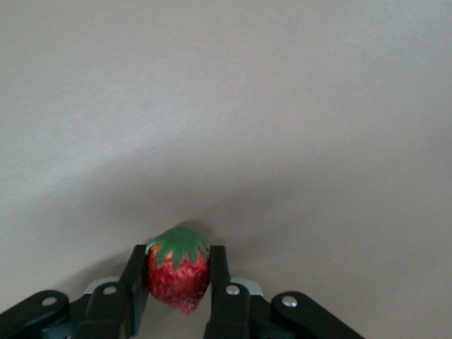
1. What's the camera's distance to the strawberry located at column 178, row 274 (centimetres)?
13 cm
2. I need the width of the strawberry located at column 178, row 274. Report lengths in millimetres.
26 mm
